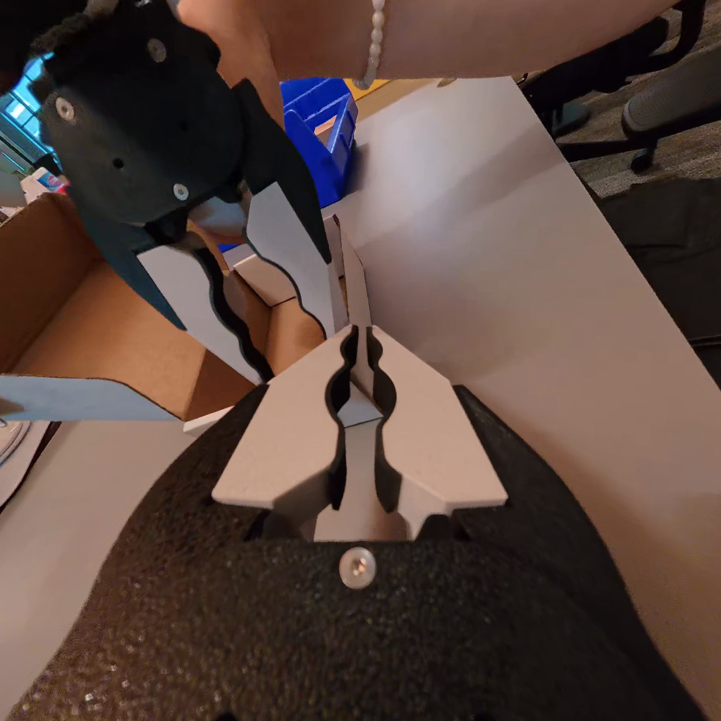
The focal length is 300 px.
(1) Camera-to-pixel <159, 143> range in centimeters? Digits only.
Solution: 11.5
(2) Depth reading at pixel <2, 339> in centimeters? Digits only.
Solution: 17.4
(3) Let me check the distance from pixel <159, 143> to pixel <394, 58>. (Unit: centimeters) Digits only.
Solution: 15.7
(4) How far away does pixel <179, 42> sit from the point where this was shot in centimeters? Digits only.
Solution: 10.3
